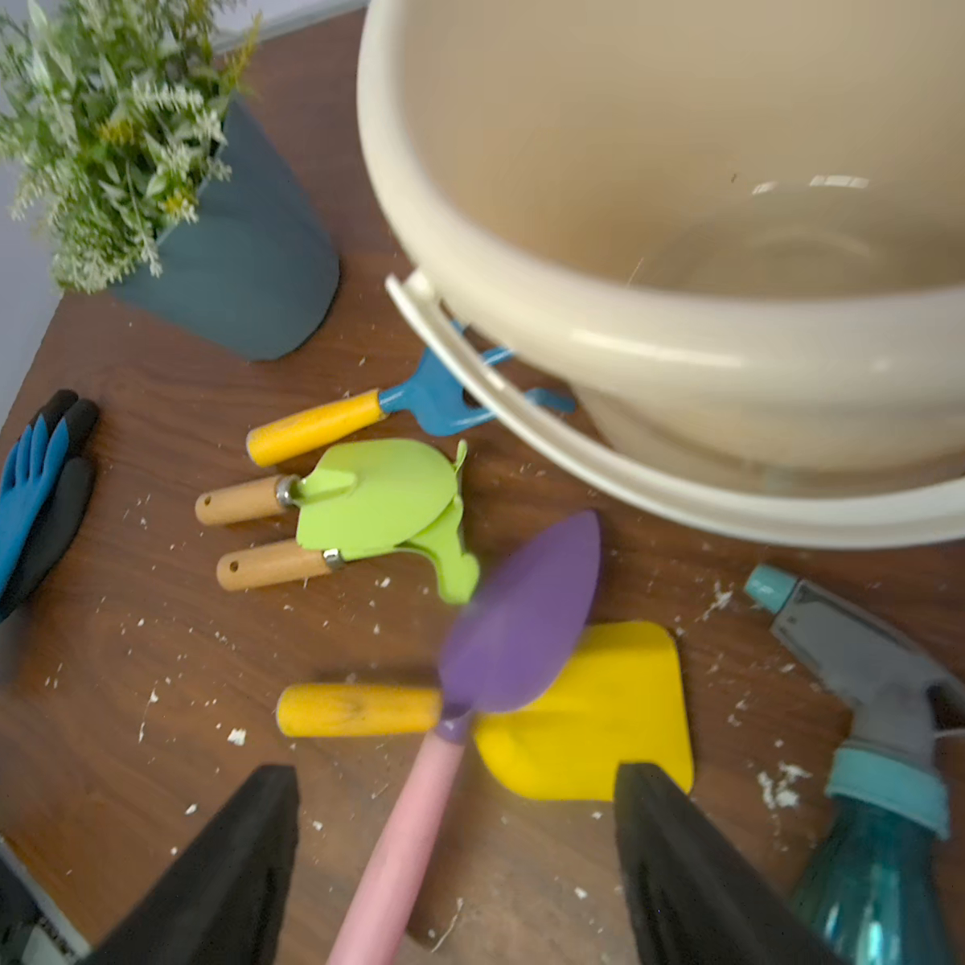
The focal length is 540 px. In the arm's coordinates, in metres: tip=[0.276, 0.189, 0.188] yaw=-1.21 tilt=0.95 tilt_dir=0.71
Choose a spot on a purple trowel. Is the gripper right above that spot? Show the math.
Purple trowel: pixel (520, 618)
Spot straight below the gripper: (602, 761)
Offset right in the picture ≈ -0.027 m
Offset up in the picture ≈ 0.056 m
Picture right, in the arm's axes = (cos(yaw), sin(yaw)) = (cos(-1.21), sin(-1.21)) = (0.353, -0.936)
Picture up, in the arm's axes = (-sin(yaw), cos(yaw)) = (0.936, 0.353)
Move = offset right · picture right + offset up · picture up = -0.027 · (0.353, -0.936) + 0.056 · (0.936, 0.353) = (0.043, 0.045) m
New position = tip + move = (0.276, 0.189) + (0.043, 0.045) = (0.319, 0.234) m
Distance to move = √(0.043² + 0.045²) = 0.062 m
Lined up (within 0.02 m)? 0.062 ≥ 0.02, so no
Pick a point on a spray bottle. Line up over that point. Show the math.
Spray bottle: pixel (879, 835)
Spot straight below the gripper: (602, 761)
Offset right in the picture ≈ 0.090 m
Offset up in the picture ≈ -0.018 m
Picture right, in the arm's axes = (cos(yaw), sin(yaw)) = (cos(-1.21), sin(-1.21)) = (0.353, -0.936)
Picture up, in the arm's axes = (-sin(yaw), cos(yaw)) = (0.936, 0.353)
Move = offset right · picture right + offset up · picture up = 0.090 · (0.353, -0.936) + (-0.018) · (0.936, 0.353) = (0.015, -0.091) m
New position = tip + move = (0.276, 0.189) + (0.015, -0.091) = (0.291, 0.098) m
Distance to move = √(0.015² + (-0.091)²) = 0.092 m
Lined up already (within 0.02 m)? 0.092 ≥ 0.02, so no
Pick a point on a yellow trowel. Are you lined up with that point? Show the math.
Yellow trowel: pixel (595, 710)
Spot straight below the gripper: (602, 761)
Offset right in the picture ≈ 0.001 m
Offset up in the picture ≈ 0.019 m
Picture right, in the arm's axes = (cos(yaw), sin(yaw)) = (cos(-1.21), sin(-1.21)) = (0.353, -0.936)
Picture up, in the arm's axes = (-sin(yaw), cos(yaw)) = (0.936, 0.353)
Move = offset right · picture right + offset up · picture up = 0.001 · (0.353, -0.936) + 0.019 · (0.936, 0.353) = (0.018, 0.006) m
New position = tip + move = (0.276, 0.189) + (0.018, 0.006) = (0.294, 0.195) m
Distance to move = √(0.018² + 0.006²) = 0.019 m
Lined up (within 0.02 m)? 0.019 < 0.02, so yes
